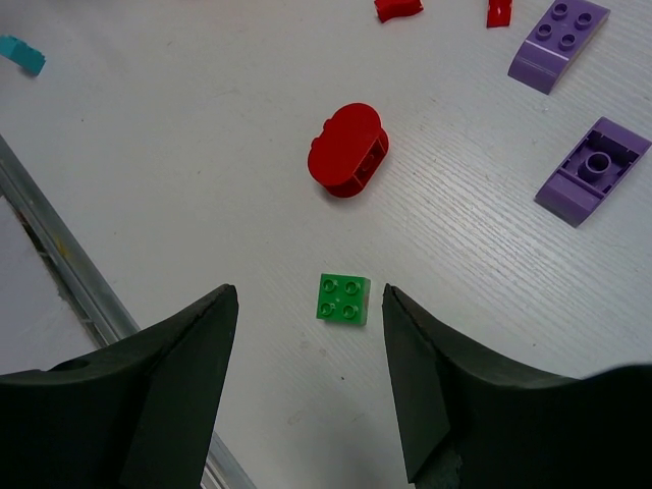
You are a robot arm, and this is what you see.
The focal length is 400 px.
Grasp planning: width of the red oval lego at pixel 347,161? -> 49mm.
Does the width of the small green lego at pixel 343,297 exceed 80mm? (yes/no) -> No.
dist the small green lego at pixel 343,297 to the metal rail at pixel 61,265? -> 300mm.
